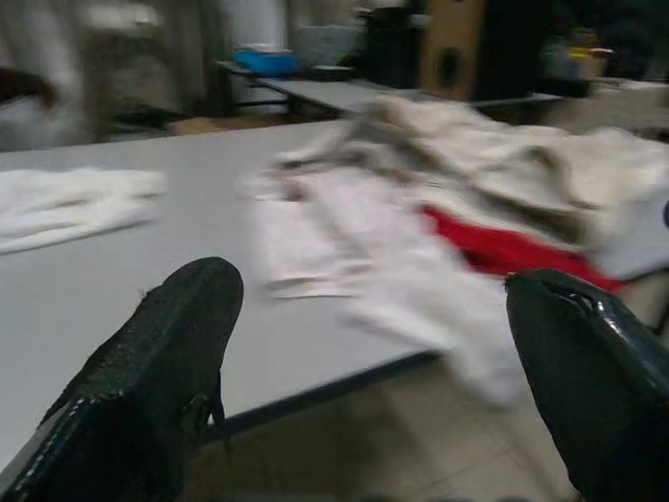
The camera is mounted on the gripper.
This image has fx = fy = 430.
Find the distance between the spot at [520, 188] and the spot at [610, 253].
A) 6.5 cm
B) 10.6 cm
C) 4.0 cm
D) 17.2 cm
B
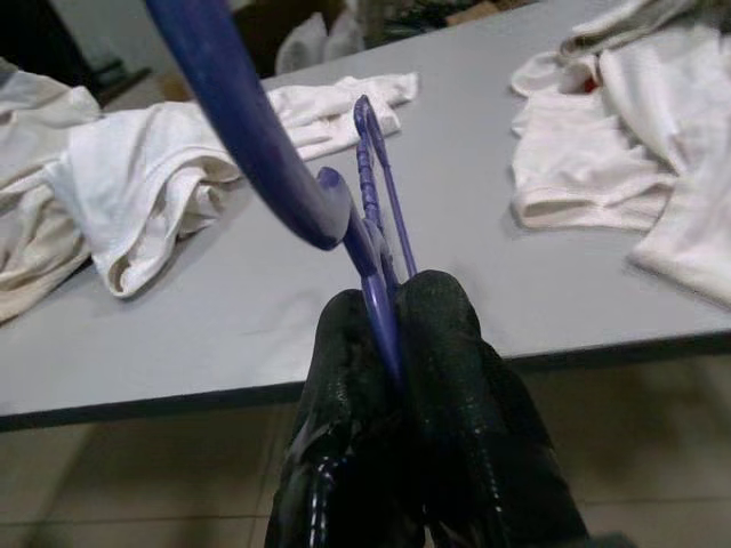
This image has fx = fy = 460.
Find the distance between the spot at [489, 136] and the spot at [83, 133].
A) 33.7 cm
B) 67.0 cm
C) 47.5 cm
A
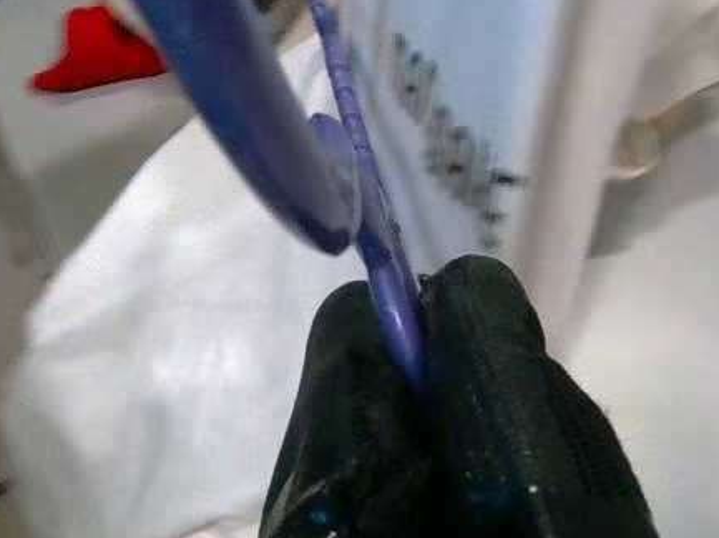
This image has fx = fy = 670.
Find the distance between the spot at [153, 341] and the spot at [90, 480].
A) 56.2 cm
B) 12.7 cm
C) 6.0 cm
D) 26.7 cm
C
